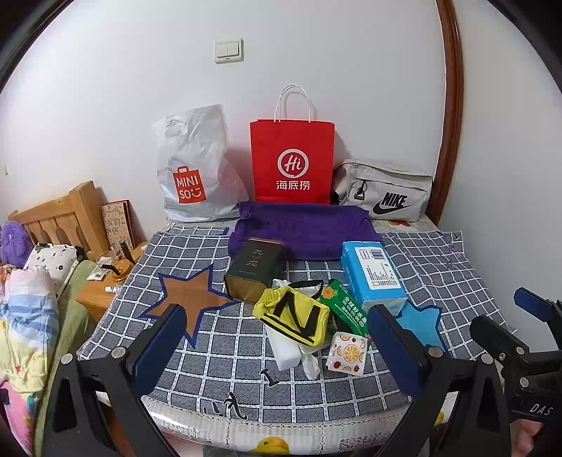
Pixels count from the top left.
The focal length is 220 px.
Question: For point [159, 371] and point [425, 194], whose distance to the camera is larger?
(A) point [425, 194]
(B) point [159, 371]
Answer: (A) point [425, 194]

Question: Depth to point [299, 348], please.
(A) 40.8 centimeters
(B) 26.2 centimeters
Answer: (B) 26.2 centimeters

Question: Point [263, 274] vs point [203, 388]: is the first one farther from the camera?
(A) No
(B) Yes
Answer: (B) Yes

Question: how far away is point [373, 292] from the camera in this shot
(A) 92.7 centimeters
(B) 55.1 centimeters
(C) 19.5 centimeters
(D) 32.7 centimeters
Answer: (D) 32.7 centimeters

